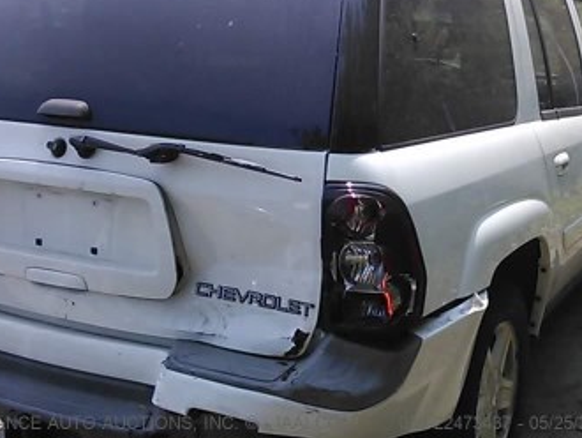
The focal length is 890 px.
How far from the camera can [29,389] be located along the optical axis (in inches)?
108

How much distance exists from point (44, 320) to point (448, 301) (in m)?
1.24

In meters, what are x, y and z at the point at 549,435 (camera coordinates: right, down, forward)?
(1.13, 0.95, 3.81)

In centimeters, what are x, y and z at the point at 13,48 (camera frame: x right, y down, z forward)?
(-89, -55, 299)

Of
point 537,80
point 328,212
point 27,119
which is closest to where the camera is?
point 328,212

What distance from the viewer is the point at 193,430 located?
2.42 metres

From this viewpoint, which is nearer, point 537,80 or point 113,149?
point 113,149

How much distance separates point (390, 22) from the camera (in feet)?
8.71

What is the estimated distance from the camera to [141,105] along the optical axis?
265 cm

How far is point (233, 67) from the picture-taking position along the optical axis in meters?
2.59

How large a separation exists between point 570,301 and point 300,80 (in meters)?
3.50

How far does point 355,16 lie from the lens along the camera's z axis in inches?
100

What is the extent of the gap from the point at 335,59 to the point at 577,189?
182 cm

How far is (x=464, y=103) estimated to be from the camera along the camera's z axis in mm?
3025

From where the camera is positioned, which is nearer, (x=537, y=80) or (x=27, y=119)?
(x=27, y=119)

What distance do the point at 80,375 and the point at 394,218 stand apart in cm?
105

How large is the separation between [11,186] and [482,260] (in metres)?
1.49

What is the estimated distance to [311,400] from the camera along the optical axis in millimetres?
2339

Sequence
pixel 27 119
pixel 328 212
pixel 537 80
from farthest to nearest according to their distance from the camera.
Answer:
pixel 537 80 > pixel 27 119 > pixel 328 212

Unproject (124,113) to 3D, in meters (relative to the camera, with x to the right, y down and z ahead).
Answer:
(-0.48, -0.31, 2.66)

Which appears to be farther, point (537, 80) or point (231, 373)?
point (537, 80)

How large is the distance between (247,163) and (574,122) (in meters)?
2.08

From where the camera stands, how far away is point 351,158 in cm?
243
